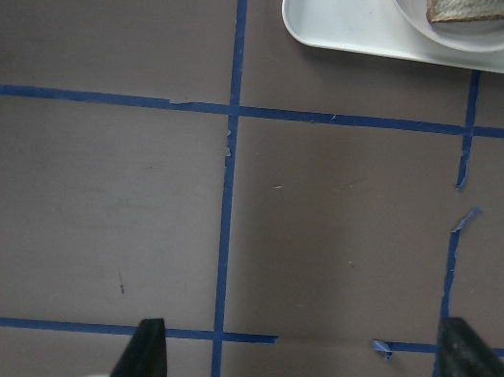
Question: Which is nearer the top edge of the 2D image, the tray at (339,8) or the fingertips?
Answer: The tray at (339,8)

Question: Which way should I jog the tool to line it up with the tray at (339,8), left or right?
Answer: Right

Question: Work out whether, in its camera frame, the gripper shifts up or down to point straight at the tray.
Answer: Up

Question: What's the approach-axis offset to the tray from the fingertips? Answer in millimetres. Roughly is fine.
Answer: 300 mm

